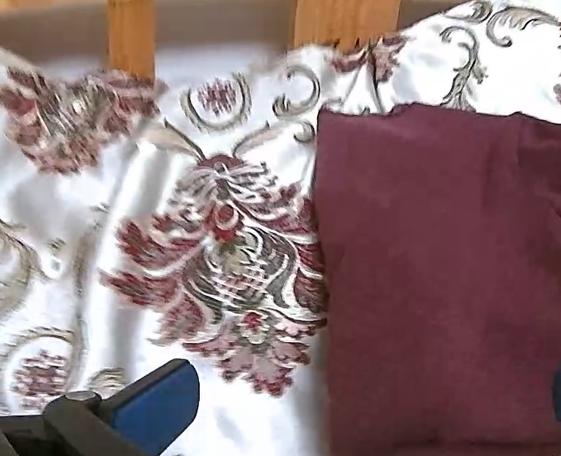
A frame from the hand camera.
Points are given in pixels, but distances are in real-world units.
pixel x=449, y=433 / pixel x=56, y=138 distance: 39.3 cm.
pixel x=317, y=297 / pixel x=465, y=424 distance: 13.5 cm.
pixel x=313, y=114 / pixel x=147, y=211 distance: 17.9 cm.
